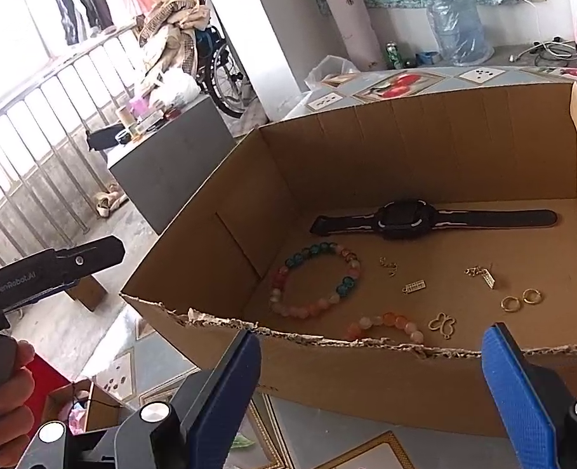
Which of the box near (x=424, y=376) or point (x=438, y=418) is the shorter distance from the camera? Answer in a sentence.
It looks like the box near (x=424, y=376) is nearer.

Which of point (x=136, y=188) or point (x=386, y=339) is the shorter distance from the camera? Answer in a sentence.
It looks like point (x=386, y=339) is nearer.

Which of point (x=133, y=242) or point (x=238, y=303) is the shorter distance from the camera? Answer in a sentence.
It looks like point (x=238, y=303) is nearer.

Which of point (x=321, y=125) or point (x=445, y=139) is the shorter distance from the camera? Answer in a sentence.
It looks like point (x=445, y=139) is nearer.

Estimate, in the real 3D scene, the distance from point (x=238, y=303) to the box near (x=424, y=376). Measure in centimetres. A rough figure will do. Tell me briefly.
Straight line: 24 cm.

